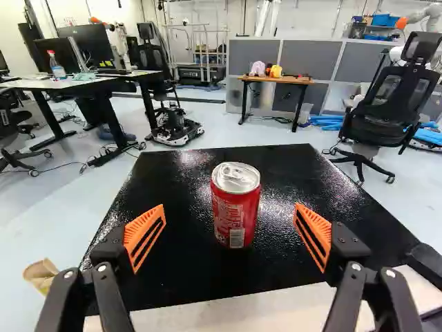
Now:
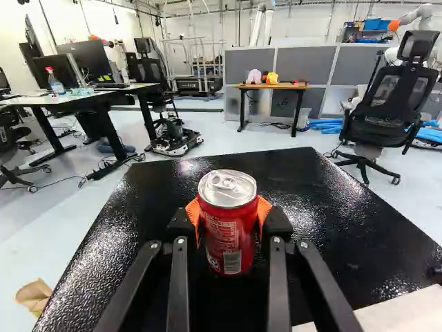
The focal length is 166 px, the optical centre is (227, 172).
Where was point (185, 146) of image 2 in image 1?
[186, 137]
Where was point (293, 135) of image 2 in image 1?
[294, 131]
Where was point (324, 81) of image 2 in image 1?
[328, 77]
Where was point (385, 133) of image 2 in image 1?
[384, 133]
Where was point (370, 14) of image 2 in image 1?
[379, 9]
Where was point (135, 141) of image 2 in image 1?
[135, 129]
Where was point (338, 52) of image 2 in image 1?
[343, 48]
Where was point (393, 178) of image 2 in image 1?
[388, 176]
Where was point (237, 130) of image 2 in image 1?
[238, 123]
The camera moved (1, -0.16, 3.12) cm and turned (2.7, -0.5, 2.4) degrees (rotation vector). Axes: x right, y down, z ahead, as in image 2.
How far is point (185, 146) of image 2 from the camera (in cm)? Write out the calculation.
In image 1: (186, 137)
Lens distortion: small
Without the rotation = (186, 137) rotated by (-2.7, 0.5, -2.4) degrees = (187, 147)
Disparity in x = 187 - 185 = 2 px, too small to triangulate
Depth ≈ 211.7 cm
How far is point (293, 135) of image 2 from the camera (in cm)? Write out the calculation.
In image 1: (294, 131)
Lens distortion: small
Without the rotation = (294, 131) rotated by (-2.7, 0.5, -2.4) degrees = (293, 136)
Disparity in y = 136 - 135 = 1 px, too small to triangulate
Depth ≈ 257.2 cm
